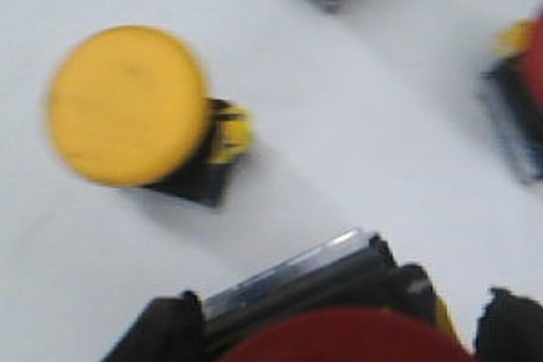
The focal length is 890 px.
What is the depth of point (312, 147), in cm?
27.6
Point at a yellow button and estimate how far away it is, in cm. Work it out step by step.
Position in the image: (127, 95)
Endpoints: (47, 105), (209, 105)
Span in the image = 209 - 47 = 162 px
Actual span: about 3.7 cm
Depth = focal length * actual span / span in the image = 890 * 3.7 / 162 = 20.3 cm
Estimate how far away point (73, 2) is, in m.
0.29
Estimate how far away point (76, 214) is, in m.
0.28
